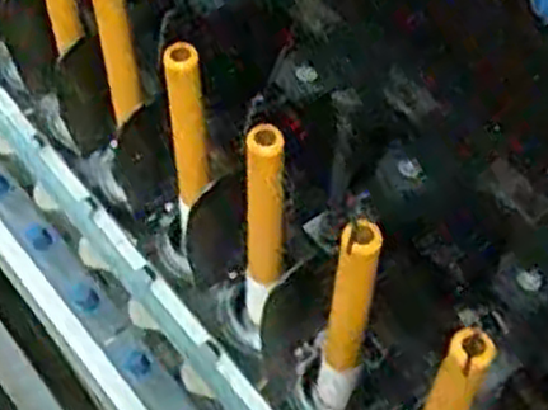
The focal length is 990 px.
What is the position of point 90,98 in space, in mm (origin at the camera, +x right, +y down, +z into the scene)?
(-122, -71, 647)

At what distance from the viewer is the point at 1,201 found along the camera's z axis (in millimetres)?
822

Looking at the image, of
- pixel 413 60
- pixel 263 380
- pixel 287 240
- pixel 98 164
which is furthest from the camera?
pixel 98 164

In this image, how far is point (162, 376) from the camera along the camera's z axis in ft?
2.41

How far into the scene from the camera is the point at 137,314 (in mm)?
744

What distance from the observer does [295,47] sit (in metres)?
0.48

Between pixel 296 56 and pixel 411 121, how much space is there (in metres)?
0.07

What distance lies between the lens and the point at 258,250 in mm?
563

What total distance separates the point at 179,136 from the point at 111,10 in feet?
0.27

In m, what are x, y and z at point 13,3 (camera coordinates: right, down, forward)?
(-0.179, -0.139, 0.665)

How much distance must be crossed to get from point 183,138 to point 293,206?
72 millimetres

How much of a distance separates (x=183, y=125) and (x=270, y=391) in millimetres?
191

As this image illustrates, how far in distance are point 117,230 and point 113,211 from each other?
0.53 inches

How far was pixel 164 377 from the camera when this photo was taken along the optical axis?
0.73m

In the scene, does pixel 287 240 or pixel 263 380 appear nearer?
pixel 287 240

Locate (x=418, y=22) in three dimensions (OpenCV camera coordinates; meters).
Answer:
(0.066, -0.084, 0.459)

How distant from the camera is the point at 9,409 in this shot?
1424mm

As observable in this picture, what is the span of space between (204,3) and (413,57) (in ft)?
0.37

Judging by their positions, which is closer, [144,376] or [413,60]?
[413,60]

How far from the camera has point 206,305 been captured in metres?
0.65

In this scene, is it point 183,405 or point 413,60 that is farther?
point 183,405

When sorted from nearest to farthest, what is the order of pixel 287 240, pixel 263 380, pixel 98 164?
pixel 287 240 < pixel 263 380 < pixel 98 164

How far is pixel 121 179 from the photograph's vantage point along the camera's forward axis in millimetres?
691
